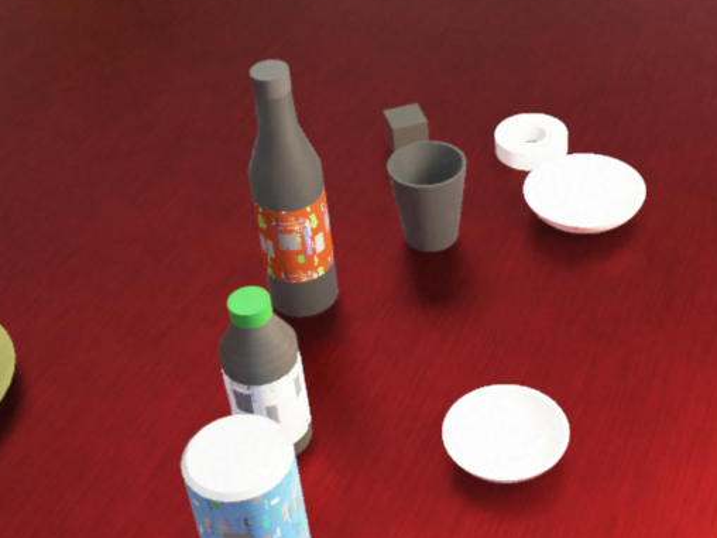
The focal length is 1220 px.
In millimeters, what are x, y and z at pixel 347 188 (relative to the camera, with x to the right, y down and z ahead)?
(-10, -79, 1200)

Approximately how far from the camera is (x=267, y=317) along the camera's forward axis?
87.0cm

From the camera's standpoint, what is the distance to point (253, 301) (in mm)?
870

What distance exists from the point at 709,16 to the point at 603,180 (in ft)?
1.164

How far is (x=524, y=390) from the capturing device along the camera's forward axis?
944 mm

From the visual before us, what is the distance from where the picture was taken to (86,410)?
1.002 metres

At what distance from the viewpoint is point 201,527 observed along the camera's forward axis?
821mm

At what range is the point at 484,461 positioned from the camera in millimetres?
918

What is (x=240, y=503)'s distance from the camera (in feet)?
2.567

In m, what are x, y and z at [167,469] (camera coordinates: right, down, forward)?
(-0.147, 0.154, 0.946)

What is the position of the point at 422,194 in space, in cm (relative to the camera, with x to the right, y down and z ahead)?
(5.6, -6.5, 106.1)

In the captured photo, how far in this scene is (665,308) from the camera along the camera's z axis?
3.382 ft

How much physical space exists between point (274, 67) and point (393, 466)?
319 millimetres

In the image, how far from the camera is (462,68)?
1351 mm
